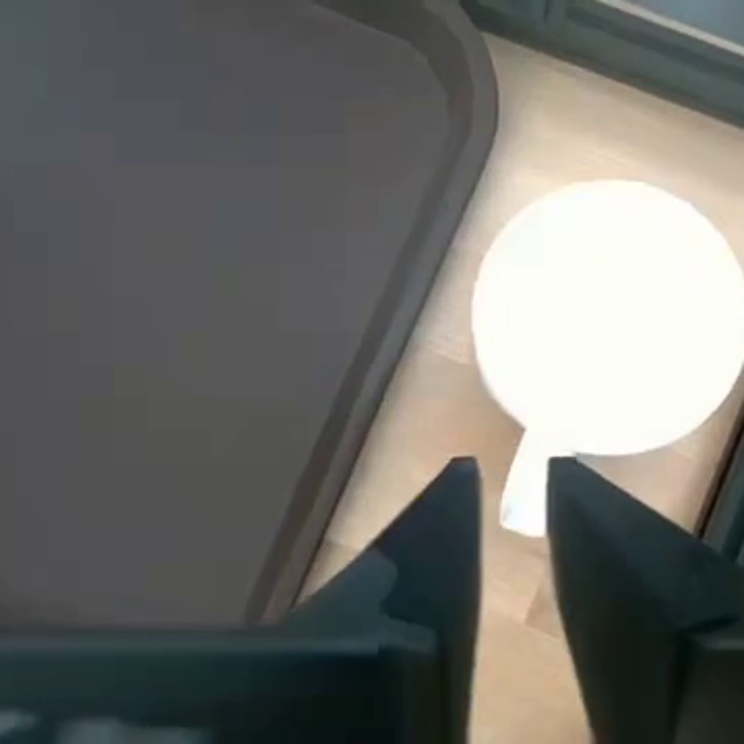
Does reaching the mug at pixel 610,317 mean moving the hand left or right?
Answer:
right
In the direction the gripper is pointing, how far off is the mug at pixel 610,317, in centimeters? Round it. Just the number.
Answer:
10
